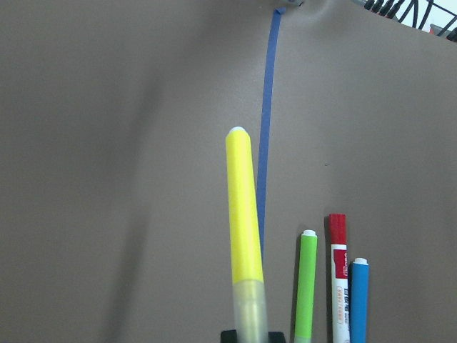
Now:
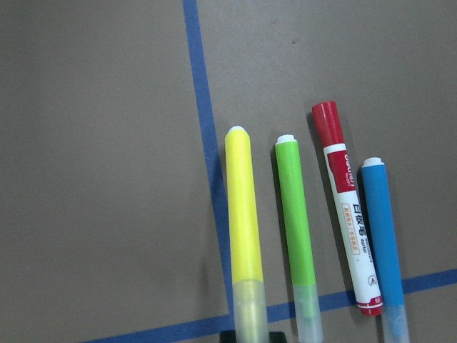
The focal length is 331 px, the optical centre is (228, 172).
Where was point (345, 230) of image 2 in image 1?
[336, 305]
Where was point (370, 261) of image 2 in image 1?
[348, 329]
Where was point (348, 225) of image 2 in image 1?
[338, 302]
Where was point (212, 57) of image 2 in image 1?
[272, 163]
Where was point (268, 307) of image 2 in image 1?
hidden
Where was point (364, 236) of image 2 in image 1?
[347, 312]
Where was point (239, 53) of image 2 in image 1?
[290, 164]
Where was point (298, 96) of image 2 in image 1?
[322, 203]
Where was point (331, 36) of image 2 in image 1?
[350, 167]
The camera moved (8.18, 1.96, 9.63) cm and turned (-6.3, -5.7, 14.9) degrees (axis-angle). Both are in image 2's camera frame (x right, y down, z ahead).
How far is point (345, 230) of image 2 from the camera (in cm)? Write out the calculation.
Match in image 1: (336, 305)
Lens distortion: small
Without the rotation = (336, 305) rotated by (6.3, 5.7, -14.9) degrees = (396, 233)
Parallax in x = 396 − 345 = 51 px
Pixels from centre = 396 − 228 = 168 px
Depth = (focal length × move right − pixels from centre × move ahead) ÷ parallax = (331 × 8.18 − 168 × 9.63) ÷ 51 = (2707.58 − 1617.84) ÷ 51 = 1089.74 ÷ 51 = 21.4 cm
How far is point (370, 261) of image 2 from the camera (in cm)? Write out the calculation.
Match in image 1: (348, 329)
Lens distortion: small
Without the rotation = (348, 329) rotated by (6.3, 5.7, -14.9) degrees = (413, 253)
Parallax in x = 413 − 370 = 43 px
Pixels from centre = 413 − 228 = 185 px
Depth = (focal length × move right − pixels from centre × move ahead) ÷ parallax = (331 × 8.18 − 185 × 9.63) ÷ 43 = (2707.58 − 1781.55) ÷ 43 = 926.03 ÷ 43 = 21.5 cm
